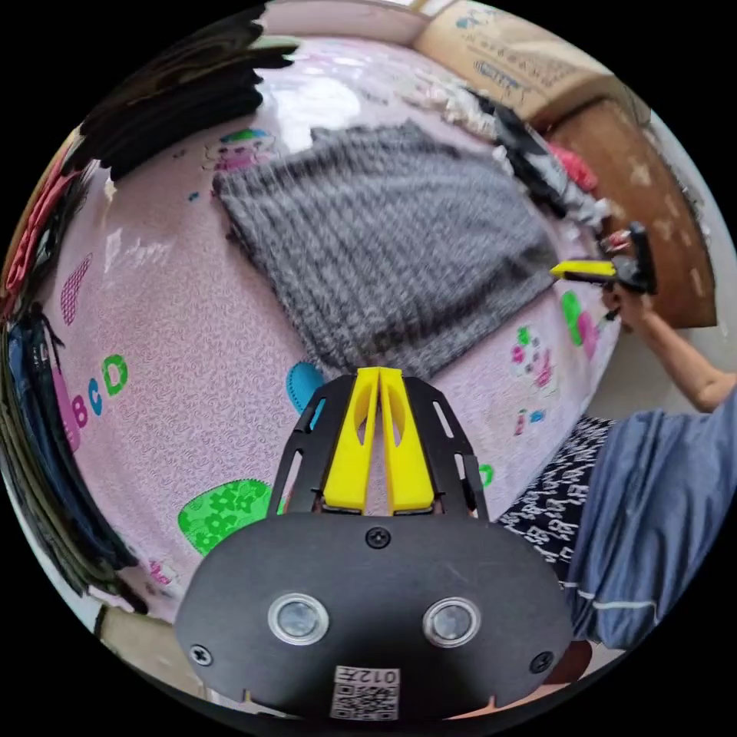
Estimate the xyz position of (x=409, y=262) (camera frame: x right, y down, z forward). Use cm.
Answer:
(4.3, -12.9, 22.6)

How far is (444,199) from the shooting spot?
0.808ft

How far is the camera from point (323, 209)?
0.197 meters

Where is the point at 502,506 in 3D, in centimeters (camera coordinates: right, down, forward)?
(23.1, 23.2, 29.9)

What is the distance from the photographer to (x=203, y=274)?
0.176 m

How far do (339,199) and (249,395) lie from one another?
0.796ft

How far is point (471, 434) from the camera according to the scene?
0.897 ft

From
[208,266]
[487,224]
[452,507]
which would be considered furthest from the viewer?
[487,224]

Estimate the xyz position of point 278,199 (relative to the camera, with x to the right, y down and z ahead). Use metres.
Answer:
(-0.104, -0.195, 0.179)

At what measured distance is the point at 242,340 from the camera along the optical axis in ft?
0.637

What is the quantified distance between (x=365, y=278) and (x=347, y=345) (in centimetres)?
7.4

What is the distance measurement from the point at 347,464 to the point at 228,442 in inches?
7.37

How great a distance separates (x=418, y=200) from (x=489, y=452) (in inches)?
14.72

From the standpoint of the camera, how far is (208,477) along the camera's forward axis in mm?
180

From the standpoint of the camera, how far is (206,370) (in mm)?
182

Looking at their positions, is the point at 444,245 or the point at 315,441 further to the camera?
the point at 444,245

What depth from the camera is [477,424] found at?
27.7 centimetres

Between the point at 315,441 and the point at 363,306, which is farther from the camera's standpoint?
the point at 363,306

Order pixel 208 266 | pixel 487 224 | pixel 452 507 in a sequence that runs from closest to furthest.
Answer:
pixel 452 507 → pixel 208 266 → pixel 487 224

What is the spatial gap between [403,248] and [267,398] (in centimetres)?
22.2

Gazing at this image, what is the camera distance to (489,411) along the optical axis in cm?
28.4

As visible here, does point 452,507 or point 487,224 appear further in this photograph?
point 487,224

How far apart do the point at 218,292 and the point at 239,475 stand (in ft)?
0.641
